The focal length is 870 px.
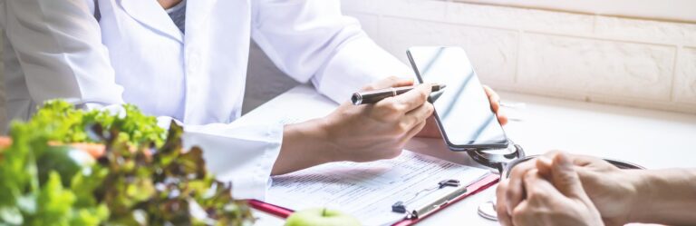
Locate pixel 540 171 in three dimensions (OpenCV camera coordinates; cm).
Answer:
(23, 7, 103)

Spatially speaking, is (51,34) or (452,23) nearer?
(51,34)

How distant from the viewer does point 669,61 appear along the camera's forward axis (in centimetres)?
174

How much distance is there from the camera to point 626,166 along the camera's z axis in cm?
119

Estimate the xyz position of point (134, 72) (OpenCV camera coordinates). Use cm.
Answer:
(-38, -7, 155)

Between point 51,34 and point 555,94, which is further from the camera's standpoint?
point 555,94

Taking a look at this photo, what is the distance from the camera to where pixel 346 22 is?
1.82 metres

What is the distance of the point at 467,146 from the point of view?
1.38 meters

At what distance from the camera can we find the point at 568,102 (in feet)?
5.98

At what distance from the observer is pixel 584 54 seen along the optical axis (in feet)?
5.95

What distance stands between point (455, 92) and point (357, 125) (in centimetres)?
22

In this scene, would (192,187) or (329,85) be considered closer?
(192,187)

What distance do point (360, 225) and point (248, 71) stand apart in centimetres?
117

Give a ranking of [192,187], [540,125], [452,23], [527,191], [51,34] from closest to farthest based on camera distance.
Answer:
[192,187]
[527,191]
[51,34]
[540,125]
[452,23]

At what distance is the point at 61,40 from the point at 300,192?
1.50 feet

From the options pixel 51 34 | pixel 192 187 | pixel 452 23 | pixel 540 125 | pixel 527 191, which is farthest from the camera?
pixel 452 23

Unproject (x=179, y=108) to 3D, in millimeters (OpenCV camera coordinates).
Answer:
(-317, -9, 1643)

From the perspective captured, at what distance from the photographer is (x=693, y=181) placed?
1104mm

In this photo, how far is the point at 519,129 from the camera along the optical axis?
1591 millimetres

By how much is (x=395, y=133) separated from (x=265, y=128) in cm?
20

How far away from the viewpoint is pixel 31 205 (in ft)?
1.94

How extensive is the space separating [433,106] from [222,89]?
0.51 metres

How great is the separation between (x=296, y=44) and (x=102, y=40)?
1.46ft
